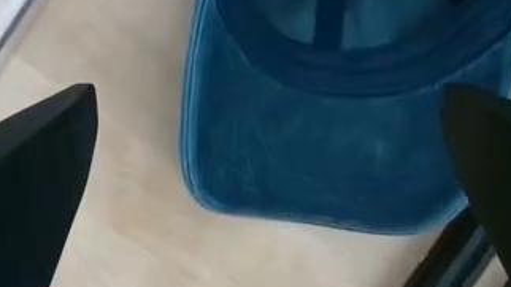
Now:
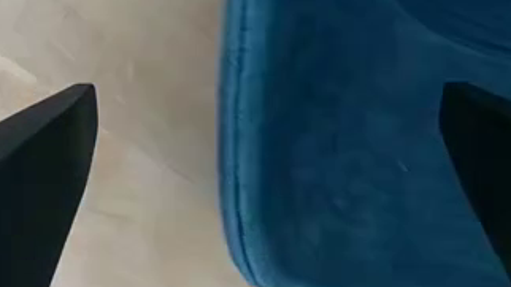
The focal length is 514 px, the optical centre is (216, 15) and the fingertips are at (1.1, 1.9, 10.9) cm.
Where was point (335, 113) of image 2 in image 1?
[230, 119]
